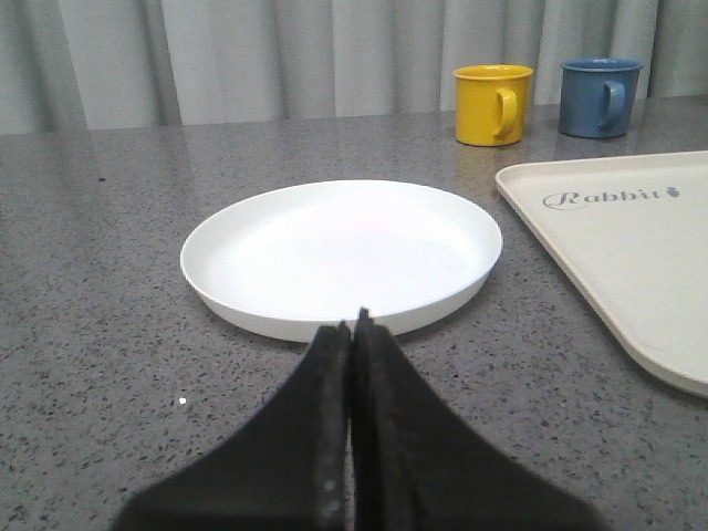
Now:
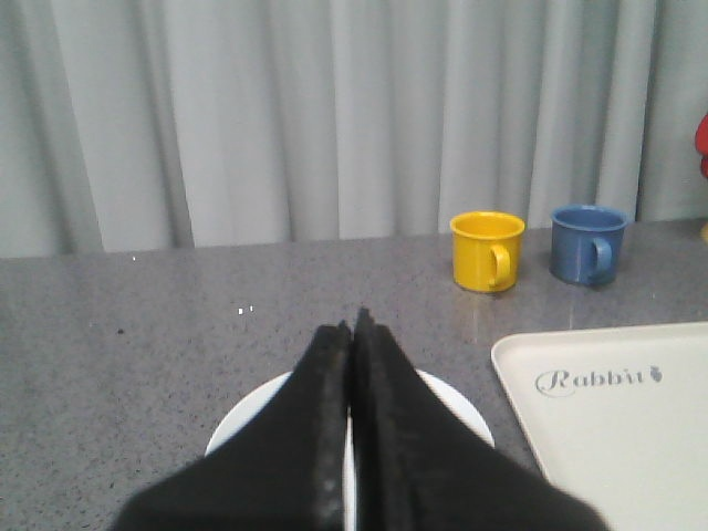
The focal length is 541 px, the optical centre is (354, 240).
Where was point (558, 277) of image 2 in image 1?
[566, 134]
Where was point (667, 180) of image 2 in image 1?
[682, 51]
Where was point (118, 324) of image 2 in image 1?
[100, 176]
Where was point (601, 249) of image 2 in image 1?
[614, 90]
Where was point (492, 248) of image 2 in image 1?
[498, 91]
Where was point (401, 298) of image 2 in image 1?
[399, 153]
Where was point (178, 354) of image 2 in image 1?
[163, 194]
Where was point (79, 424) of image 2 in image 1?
[54, 242]
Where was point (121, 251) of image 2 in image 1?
[105, 128]
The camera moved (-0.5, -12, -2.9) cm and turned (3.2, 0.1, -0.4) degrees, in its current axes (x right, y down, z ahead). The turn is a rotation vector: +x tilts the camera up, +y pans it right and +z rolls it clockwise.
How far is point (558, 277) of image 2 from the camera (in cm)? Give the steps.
Match in image 1: (566, 134)
Lens distortion: small
With the camera's turn undone = (566, 134) rotated by (-3.2, -0.1, 0.4) degrees = (564, 167)
Parallax in y = 167 - 277 = -110 px
Pixels from centre = 167 - 240 = -73 px
Depth = (focal length × move down - pixels from centre × move ahead) / parallax = (541 × (-12) - (-73) × (-2.9)) / (-110) = (-6492 - 211.7) / (-110) = -6703.7 / (-110) = 60.9 cm
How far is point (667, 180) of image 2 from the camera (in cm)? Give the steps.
Match in image 1: (682, 51)
Lens distortion: small
With the camera's turn undone = (682, 51) rotated by (-3.2, -0.1, 0.4) degrees = (676, 87)
Parallax in y = 87 - 180 = -93 px
Pixels from centre = 87 - 240 = -153 px
Depth = (focal length × move down - pixels from centre × move ahead) / parallax = (541 × (-12) - (-153) × (-2.9)) / (-93) = (-6492 - 443.7) / (-93) = -6935.7 / (-93) = 74.6 cm
